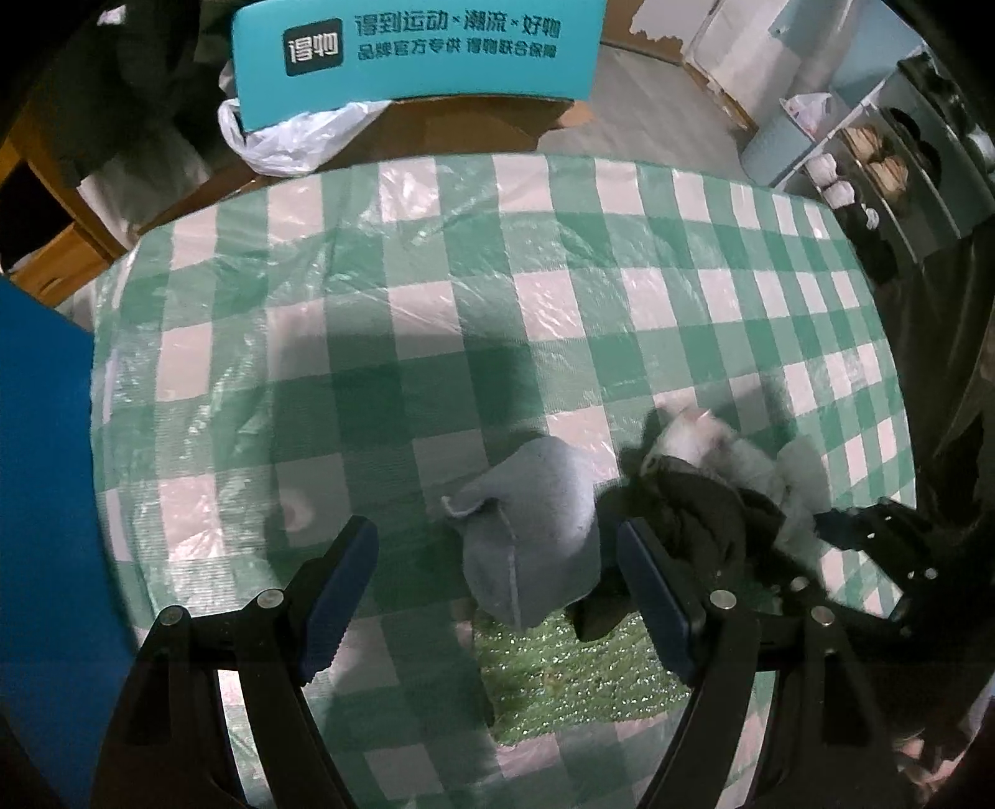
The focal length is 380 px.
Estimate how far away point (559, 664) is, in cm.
13.8
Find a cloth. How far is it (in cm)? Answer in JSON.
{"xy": [527, 523], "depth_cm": 12.1}
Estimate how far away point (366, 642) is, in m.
0.133
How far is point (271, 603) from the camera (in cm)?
6.6
